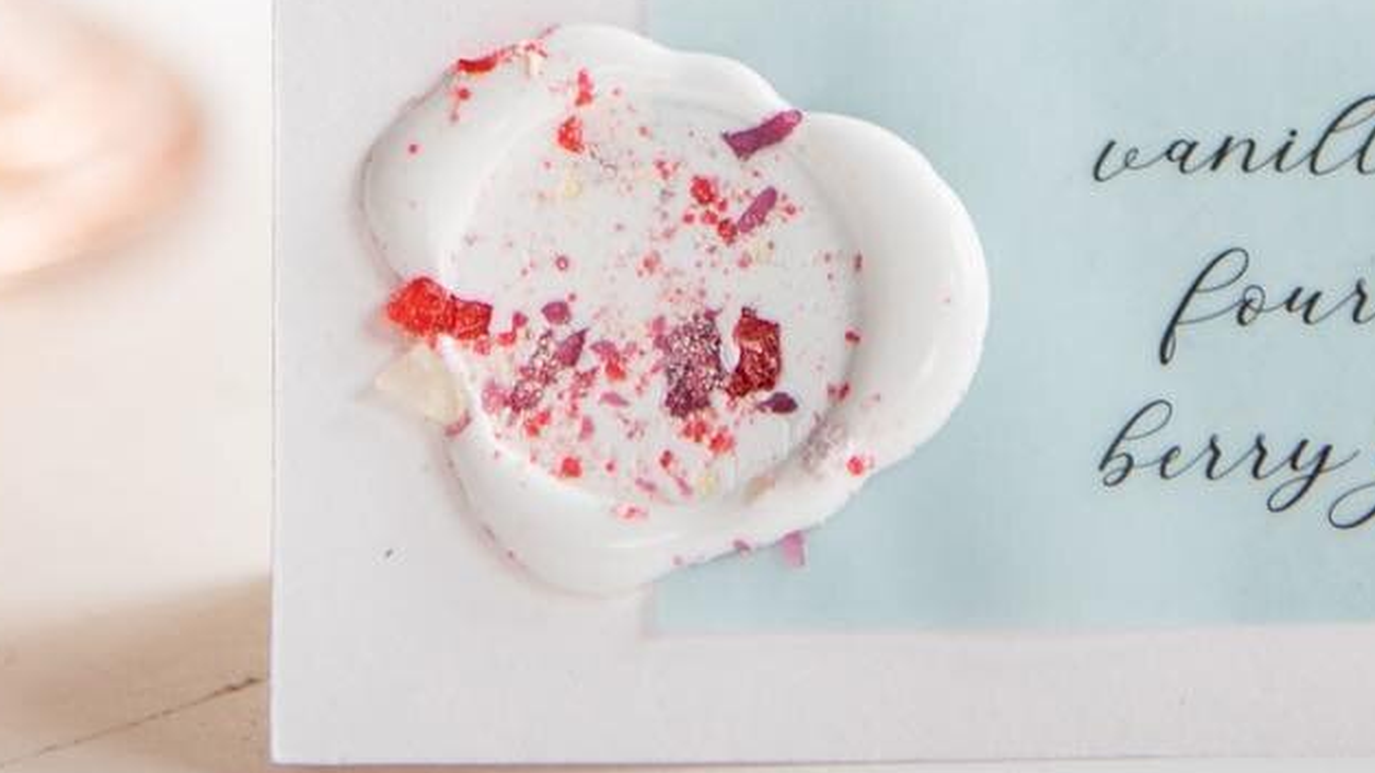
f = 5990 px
**Question:** Any idea how wide the crushed candy in wax seal is in millimetres? A rough figure will do.
**Answer:** 31 millimetres

**Question:** Give me the depth of the blue vellum strip. Answer in millimetres. A rough figure will do.
**Answer:** 298 millimetres

